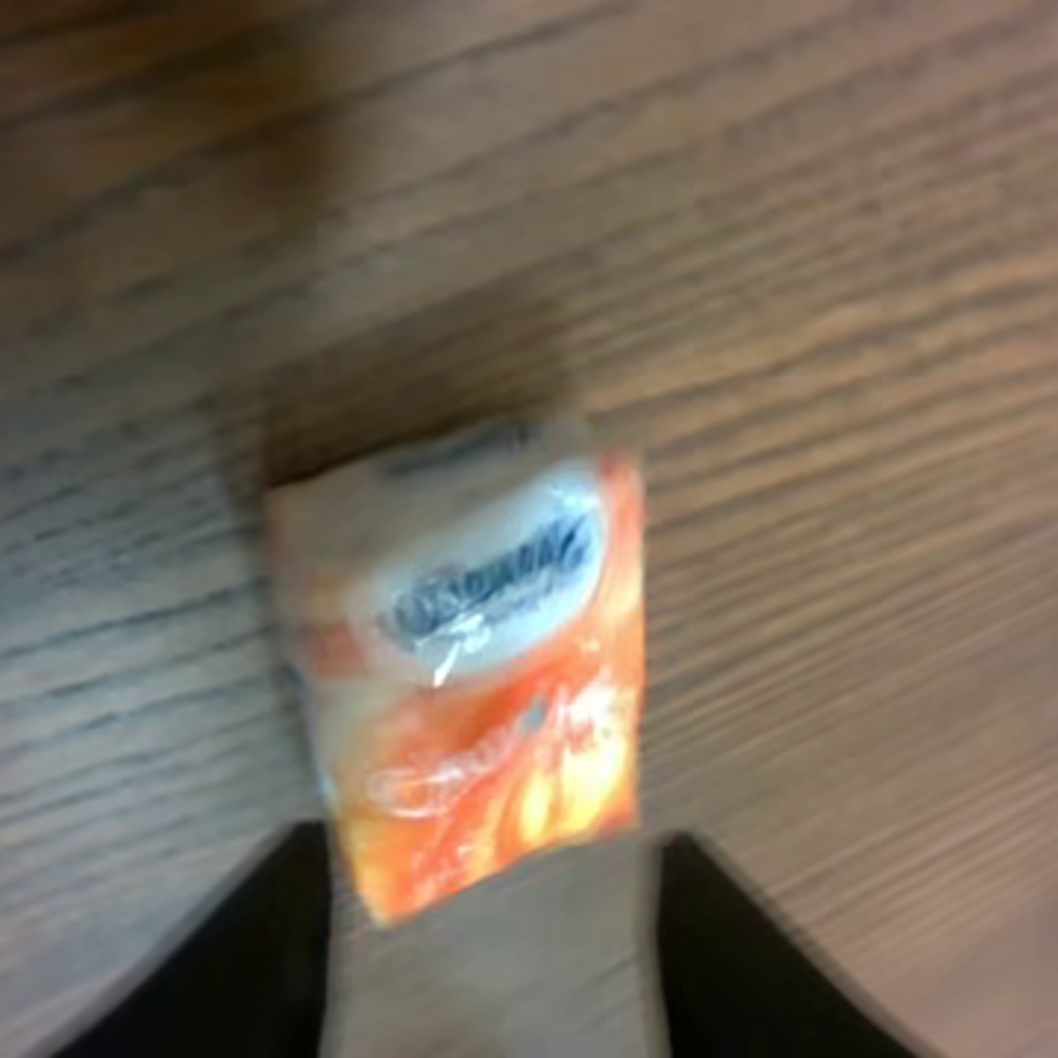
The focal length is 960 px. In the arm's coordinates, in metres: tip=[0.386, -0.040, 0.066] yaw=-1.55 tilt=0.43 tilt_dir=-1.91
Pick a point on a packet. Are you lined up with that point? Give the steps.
Packet: pixel (456, 548)
Spot straight below the gripper: (381, 640)
Offset right in the picture ~ 0.011 m
Offset up in the picture ~ 0.011 m
Picture right, in the arm's axes = (cos(yaw), sin(yaw)) = (cos(-1.55), sin(-1.55)) = (0.021, -1.000)
Picture up, in the arm's axes = (-sin(yaw), cos(yaw)) = (1.000, 0.021)
Move = offset right * picture right + offset up * picture up = 0.011 * (0.021, -1.000) + 0.011 * (1.000, 0.021) = (0.011, -0.011) m
Target = tip + move = (0.386, -0.040) + (0.011, -0.011) = (0.397, -0.051) m
Length of the move = sqrt(0.011**2 + (-0.011)**2) = 0.016 m
Lined up (within 0.02 m)? 0.016 < 0.02, so yes
